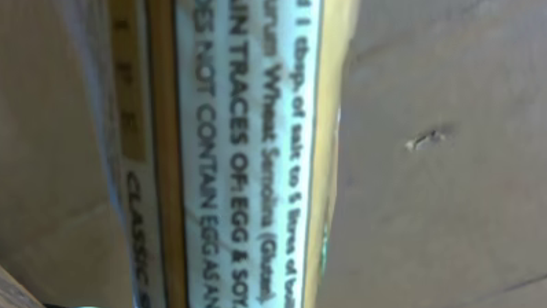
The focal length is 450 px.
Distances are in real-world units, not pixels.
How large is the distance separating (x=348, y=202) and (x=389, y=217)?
21 mm

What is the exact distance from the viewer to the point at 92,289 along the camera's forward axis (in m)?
0.25

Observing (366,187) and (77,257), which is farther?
(77,257)

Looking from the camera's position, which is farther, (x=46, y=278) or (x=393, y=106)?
(x=46, y=278)

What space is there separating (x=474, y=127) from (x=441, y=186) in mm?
30

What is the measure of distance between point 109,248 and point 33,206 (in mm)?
45

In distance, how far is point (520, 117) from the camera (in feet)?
0.61

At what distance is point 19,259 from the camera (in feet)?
0.79

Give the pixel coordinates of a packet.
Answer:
[239, 139]

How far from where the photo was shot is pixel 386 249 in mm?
222

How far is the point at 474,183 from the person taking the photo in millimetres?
202

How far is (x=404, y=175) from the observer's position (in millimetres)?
203

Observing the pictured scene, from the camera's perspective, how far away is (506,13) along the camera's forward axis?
0.17 metres

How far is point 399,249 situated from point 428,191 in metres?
0.03

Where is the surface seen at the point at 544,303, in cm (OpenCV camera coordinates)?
(13.5, 7.5, 22.8)

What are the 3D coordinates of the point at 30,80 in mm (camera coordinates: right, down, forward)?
(-111, -34, 196)

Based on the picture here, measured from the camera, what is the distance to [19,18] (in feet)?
0.61
